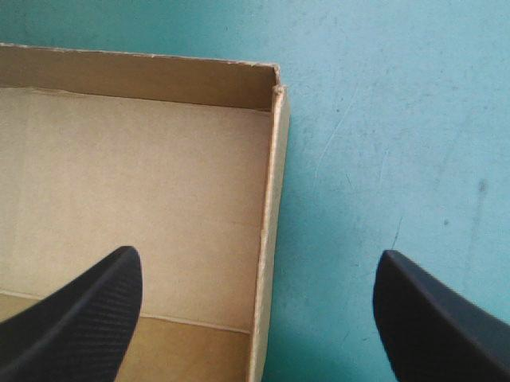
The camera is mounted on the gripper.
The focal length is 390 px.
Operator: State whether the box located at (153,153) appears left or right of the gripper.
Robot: left
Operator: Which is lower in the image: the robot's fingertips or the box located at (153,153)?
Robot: the robot's fingertips
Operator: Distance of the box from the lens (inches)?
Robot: about 12.6 inches
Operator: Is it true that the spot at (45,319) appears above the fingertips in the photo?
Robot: no
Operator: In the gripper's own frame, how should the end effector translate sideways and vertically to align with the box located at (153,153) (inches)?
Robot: left 3.3 inches; down 1.0 inches
